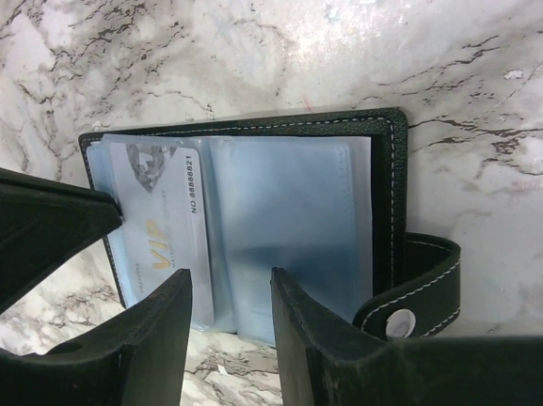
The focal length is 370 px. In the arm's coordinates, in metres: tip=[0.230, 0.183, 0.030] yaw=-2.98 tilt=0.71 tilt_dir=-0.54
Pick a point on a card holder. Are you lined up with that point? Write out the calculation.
Card holder: at (415, 303)
Where the gripper would land if it went straight down: (244, 265)
Error right in the image ≈ 0.068 m
Error up in the image ≈ 0.018 m (as if seen from straight overhead; perspective puts the point's pixel below the landing spot)
Image right, in the arm's axes = (cos(yaw), sin(yaw)) = (cos(-2.98), sin(-2.98)) = (-0.987, -0.161)
Image up, in the arm's axes = (-sin(yaw), cos(yaw)) = (0.161, -0.987)
Move = error right * image right + error up * image up = 0.068 * (-0.987, -0.161) + 0.018 * (0.161, -0.987) = (-0.064, -0.029) m
Goal = tip + move = (0.230, 0.183) + (-0.064, -0.029) = (0.166, 0.154) m
Length of the move = sqrt((-0.064)^2 + (-0.029)^2) = 0.070 m
Lined up (within 0.02 m)? 0.070 >= 0.02, so no
